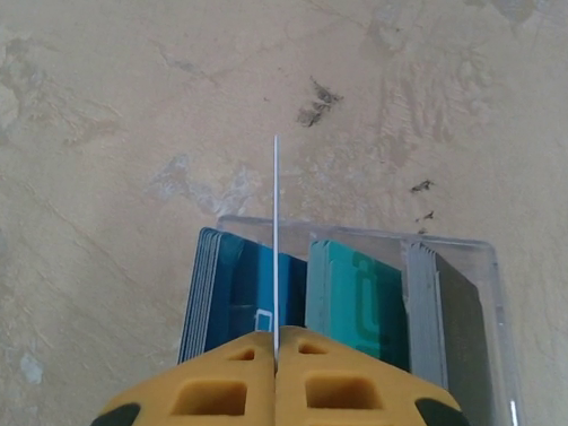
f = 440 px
1. Tell me how far it is between the point at (332,157) and the point at (118,232). I need it in millimetres.
Approximately 121 mm
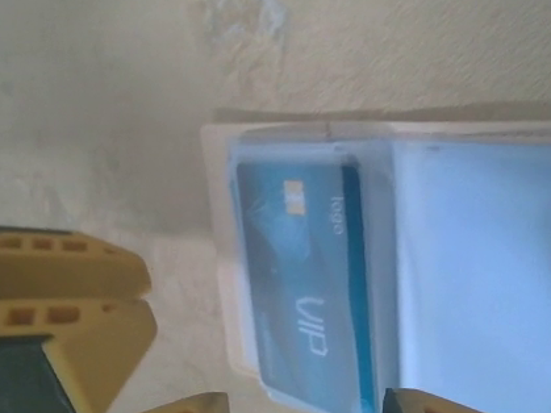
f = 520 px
2. Tell me how far it is between the point at (342,299) and the point at (115,328). I need it in millimetres.
Approximately 74 mm
